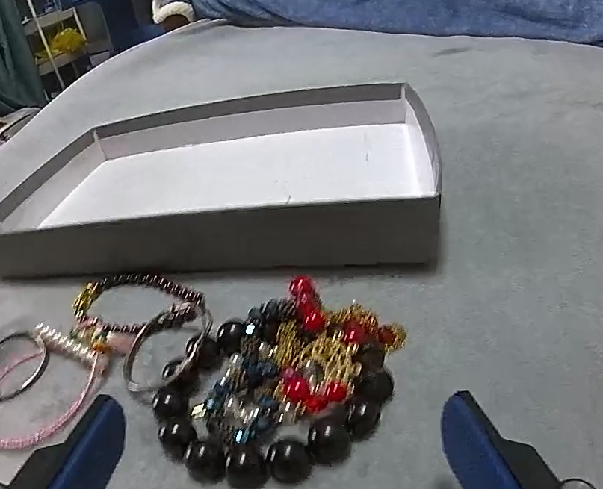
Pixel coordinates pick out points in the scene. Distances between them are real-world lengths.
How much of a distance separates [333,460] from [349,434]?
0.036 ft

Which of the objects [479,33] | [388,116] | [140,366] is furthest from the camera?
[479,33]

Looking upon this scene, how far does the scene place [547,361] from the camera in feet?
0.52

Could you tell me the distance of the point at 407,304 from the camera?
20.0 centimetres

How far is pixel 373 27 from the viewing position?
0.90 metres

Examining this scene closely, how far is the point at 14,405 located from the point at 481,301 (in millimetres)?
222

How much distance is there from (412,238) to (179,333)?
0.12m

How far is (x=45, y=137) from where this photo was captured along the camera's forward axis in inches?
21.36

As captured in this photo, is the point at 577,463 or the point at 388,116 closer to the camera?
the point at 577,463

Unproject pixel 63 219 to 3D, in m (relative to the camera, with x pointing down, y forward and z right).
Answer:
(-0.022, 0.326, -0.186)

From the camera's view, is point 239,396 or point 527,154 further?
point 527,154

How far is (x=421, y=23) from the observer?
86.0 centimetres

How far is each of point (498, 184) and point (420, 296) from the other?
12.5cm

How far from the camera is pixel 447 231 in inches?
9.53

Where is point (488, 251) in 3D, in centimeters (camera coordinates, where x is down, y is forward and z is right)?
(0.2, 22.3, 9.6)

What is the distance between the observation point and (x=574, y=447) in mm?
126

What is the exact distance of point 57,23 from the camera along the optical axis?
6.300 ft
